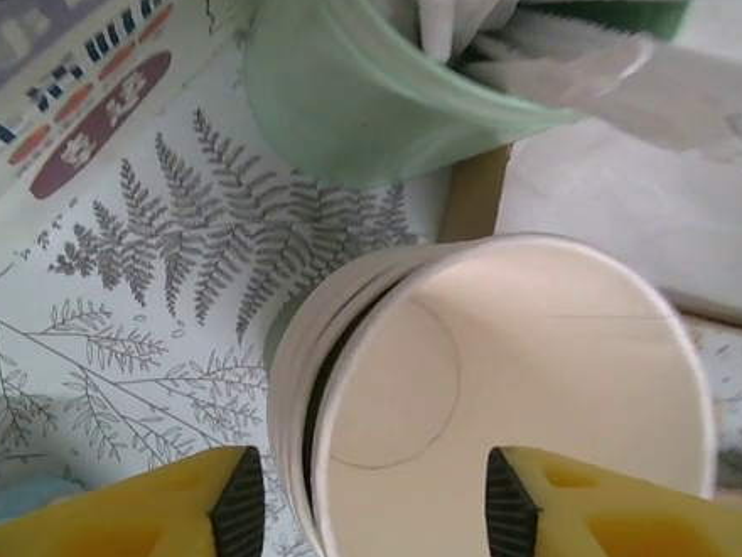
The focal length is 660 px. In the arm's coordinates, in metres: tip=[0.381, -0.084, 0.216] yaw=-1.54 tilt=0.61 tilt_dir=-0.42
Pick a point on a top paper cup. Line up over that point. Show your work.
Top paper cup: at (523, 340)
Spot straight below the gripper: (240, 355)
Gap right in the image ≈ 0.076 m
Gap up in the image ≈ 0.011 m
Image right, in the arm's axes = (cos(yaw), sin(yaw)) = (cos(-1.54), sin(-1.54)) = (0.031, -1.000)
Image up, in the arm's axes = (-sin(yaw), cos(yaw)) = (1.000, 0.031)
Move = gap right · image right + gap up · image up = 0.076 · (0.031, -1.000) + 0.011 · (1.000, 0.031) = (0.013, -0.076) m
Goal = tip + move = (0.381, -0.084) + (0.013, -0.076) = (0.394, -0.160) m
Length of the move = √(0.013² + (-0.076)²) = 0.077 m
Lined up before moving (within 0.02 m)? 0.077 ≥ 0.02, so no
